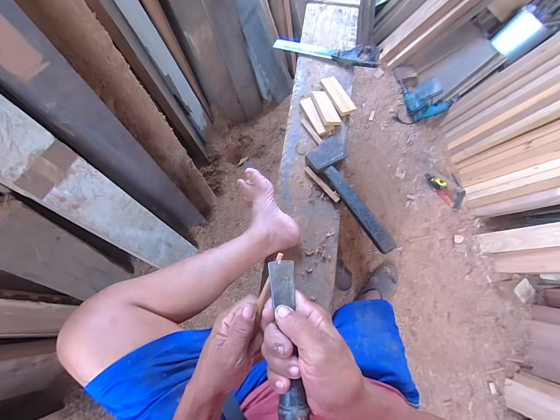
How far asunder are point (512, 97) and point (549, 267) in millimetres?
711

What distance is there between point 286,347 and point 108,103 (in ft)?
2.456

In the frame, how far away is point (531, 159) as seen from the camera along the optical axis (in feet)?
3.493

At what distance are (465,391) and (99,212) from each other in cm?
146.7

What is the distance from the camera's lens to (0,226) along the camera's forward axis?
1.656 feet

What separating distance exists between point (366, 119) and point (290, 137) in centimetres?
87.1

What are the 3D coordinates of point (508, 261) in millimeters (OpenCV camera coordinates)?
(991, 222, 1135)

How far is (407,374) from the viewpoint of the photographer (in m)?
0.551

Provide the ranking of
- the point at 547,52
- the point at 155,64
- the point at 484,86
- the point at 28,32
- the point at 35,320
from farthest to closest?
the point at 484,86 > the point at 547,52 > the point at 155,64 > the point at 35,320 > the point at 28,32

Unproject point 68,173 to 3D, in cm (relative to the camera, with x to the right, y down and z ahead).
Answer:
(-47.3, -8.2, 58.5)

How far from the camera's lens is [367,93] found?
4.821 ft

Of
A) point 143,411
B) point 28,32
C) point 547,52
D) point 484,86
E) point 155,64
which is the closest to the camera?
point 143,411

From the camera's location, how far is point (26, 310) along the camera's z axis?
65.6cm

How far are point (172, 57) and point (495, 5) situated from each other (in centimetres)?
159.8

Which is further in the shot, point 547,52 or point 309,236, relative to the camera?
point 547,52

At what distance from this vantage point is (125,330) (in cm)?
41.9

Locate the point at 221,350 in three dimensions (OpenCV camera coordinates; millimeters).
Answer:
(-66, 159, 296)

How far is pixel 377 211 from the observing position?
4.350 feet

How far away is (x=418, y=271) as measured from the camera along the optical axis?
1217mm

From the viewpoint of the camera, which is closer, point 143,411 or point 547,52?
point 143,411

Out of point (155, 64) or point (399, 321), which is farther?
point (399, 321)

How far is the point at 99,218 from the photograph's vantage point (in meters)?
0.659

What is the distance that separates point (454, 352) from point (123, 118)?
4.946 ft
